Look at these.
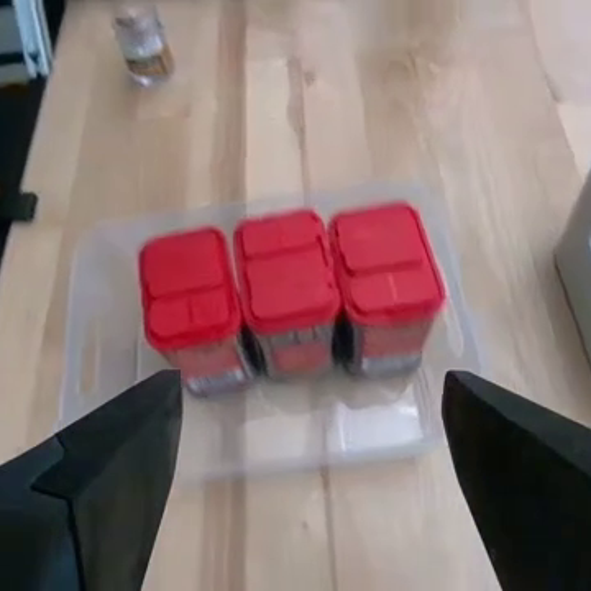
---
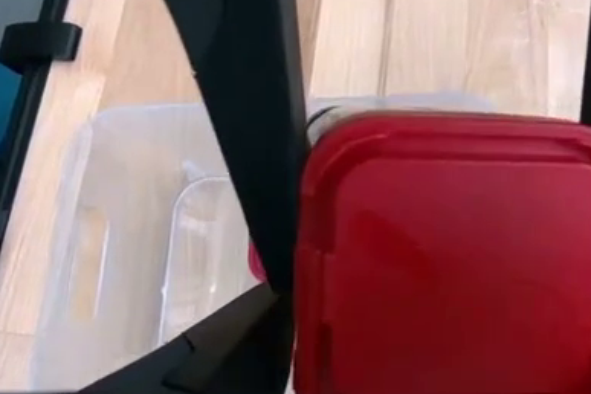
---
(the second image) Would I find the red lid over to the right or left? right
